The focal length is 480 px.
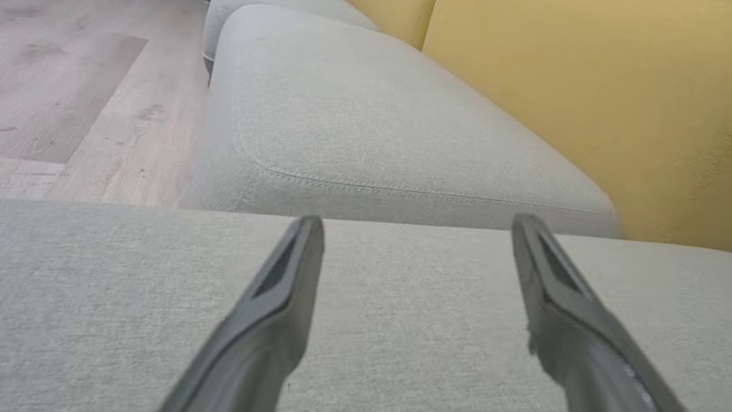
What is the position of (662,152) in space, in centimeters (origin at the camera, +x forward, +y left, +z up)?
(65.7, -43.1, 7.8)

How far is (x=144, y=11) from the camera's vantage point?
248.9 cm

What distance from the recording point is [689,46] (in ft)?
2.089

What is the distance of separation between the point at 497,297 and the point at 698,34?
59.5cm

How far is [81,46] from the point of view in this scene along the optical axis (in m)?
1.734

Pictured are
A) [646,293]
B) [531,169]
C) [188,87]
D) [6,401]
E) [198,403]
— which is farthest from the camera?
[188,87]

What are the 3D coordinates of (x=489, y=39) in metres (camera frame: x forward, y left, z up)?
(1.149, -0.304, 0.410)

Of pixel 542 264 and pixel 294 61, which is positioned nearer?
pixel 542 264

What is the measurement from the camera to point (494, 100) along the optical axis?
1090 millimetres

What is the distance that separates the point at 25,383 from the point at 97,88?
1482 mm

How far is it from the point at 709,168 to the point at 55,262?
28.38 inches

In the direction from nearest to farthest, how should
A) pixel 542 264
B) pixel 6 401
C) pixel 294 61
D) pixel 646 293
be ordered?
pixel 542 264
pixel 6 401
pixel 646 293
pixel 294 61

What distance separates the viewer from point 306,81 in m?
0.708

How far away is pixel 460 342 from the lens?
248 mm

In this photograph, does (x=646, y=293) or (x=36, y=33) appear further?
(x=36, y=33)

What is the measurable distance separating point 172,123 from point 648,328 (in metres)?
1.305

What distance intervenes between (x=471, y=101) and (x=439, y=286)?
2.233 ft

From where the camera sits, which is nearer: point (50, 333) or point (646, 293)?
point (50, 333)

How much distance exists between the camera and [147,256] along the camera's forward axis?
0.267m

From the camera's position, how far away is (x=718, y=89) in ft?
1.946

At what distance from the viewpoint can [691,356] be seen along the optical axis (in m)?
0.282

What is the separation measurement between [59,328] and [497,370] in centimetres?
19.3

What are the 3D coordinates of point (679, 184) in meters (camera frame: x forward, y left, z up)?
(0.638, -0.443, 0.030)
